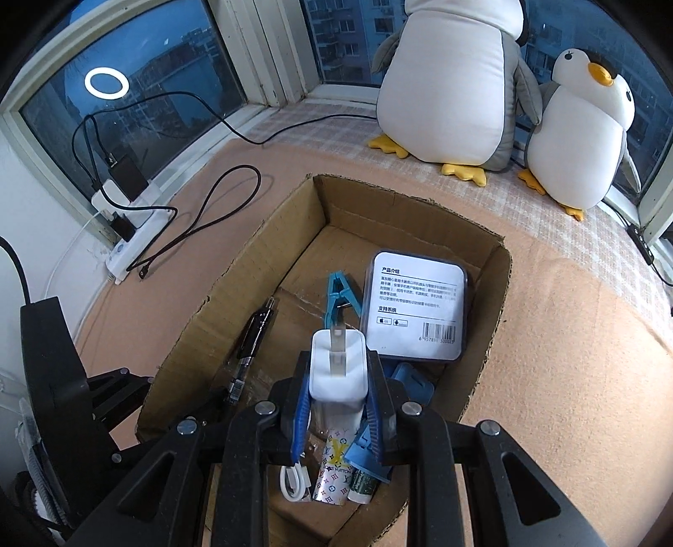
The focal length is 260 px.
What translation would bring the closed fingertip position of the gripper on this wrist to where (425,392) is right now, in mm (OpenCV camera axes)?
(59, 32, 34)

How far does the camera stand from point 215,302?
175 millimetres

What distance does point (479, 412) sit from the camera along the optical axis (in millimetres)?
162

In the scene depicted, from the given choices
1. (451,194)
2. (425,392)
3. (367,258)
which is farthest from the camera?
(451,194)

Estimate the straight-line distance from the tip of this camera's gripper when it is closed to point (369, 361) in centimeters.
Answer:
2.8

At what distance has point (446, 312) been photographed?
6.24 inches

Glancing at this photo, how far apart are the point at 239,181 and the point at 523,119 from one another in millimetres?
404

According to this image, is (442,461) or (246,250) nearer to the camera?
(442,461)

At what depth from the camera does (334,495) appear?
135 millimetres

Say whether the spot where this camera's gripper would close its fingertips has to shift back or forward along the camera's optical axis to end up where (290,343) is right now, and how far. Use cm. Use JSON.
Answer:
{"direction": "forward", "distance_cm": 7.7}

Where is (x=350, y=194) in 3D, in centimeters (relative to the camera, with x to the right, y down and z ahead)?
(1.1, -8.3, 20.7)

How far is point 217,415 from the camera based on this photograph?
0.174 m

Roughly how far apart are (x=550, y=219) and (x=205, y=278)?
40.6 cm

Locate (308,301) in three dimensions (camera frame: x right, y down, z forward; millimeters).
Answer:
(-24, 7, 217)

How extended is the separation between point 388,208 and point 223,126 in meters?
0.412

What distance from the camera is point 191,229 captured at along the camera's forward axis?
298mm

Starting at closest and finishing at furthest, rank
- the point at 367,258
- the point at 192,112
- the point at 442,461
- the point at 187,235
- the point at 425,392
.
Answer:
the point at 442,461 < the point at 425,392 < the point at 367,258 < the point at 187,235 < the point at 192,112

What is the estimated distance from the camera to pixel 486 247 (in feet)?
0.528

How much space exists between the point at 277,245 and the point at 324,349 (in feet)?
0.416

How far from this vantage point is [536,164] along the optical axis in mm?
214

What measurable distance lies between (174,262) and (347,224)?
0.220 metres

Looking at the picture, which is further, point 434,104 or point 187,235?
point 187,235

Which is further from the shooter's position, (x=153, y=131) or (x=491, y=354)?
(x=153, y=131)

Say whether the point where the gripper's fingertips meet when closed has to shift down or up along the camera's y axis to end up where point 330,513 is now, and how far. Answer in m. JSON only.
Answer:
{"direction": "down", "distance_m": 0.127}

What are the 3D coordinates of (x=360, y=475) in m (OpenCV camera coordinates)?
(0.015, 0.117, 0.137)

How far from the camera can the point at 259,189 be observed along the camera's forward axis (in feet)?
1.000

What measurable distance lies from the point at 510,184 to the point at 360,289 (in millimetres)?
243
